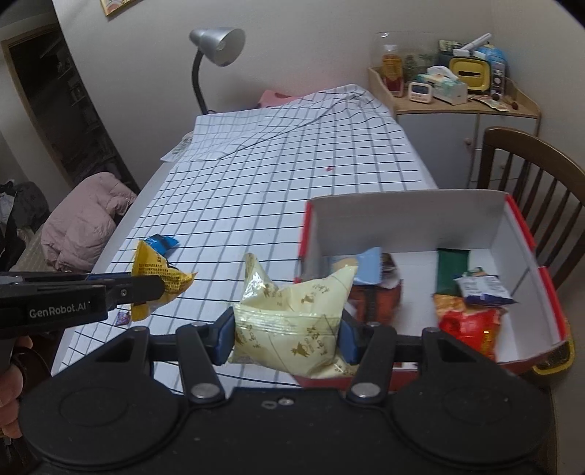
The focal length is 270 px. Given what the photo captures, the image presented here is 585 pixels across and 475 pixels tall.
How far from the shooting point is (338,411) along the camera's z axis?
51 millimetres

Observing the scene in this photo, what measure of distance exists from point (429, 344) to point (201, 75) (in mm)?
1201

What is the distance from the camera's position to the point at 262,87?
968 mm

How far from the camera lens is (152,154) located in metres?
1.206

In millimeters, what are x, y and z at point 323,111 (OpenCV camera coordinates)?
(117, -435, 780)

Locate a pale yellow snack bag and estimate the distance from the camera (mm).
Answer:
(292, 322), 117 mm

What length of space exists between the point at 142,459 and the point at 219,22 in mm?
1180

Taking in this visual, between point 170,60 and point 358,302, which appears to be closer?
point 358,302

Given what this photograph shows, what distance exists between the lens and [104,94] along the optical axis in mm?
947

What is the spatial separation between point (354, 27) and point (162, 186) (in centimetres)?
89.0

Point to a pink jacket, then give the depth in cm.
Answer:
(84, 223), 92.3 cm

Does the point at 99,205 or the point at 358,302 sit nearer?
the point at 358,302

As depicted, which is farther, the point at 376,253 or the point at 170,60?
the point at 170,60

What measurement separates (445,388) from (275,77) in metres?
1.139

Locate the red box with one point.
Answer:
(527, 234)

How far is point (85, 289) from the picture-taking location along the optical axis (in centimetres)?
10.2

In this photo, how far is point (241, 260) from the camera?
455 millimetres

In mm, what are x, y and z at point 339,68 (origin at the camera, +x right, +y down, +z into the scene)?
(207, -702, 878)

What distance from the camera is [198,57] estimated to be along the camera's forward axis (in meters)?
0.720

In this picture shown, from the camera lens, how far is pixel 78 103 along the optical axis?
2281mm
